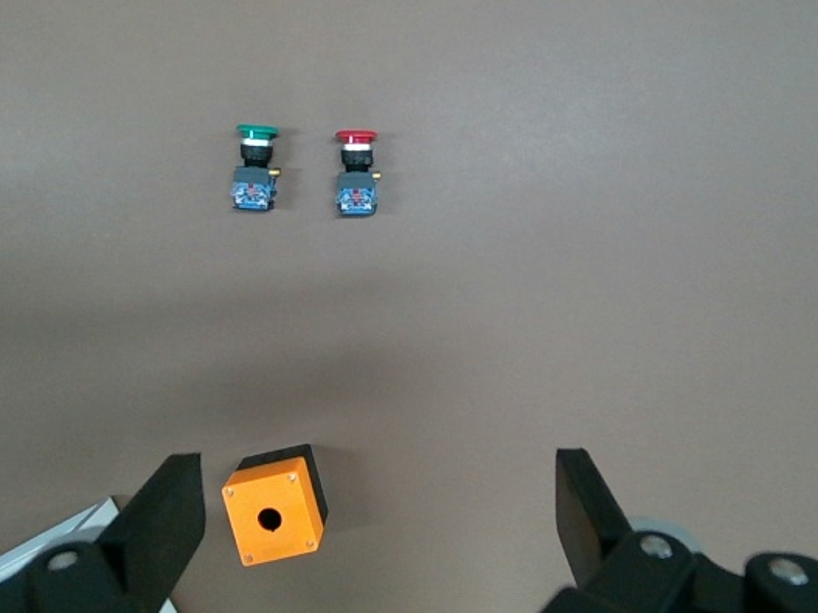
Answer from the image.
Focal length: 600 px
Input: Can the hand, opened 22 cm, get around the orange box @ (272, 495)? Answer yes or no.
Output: yes
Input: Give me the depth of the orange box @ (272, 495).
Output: Close to 543 mm.
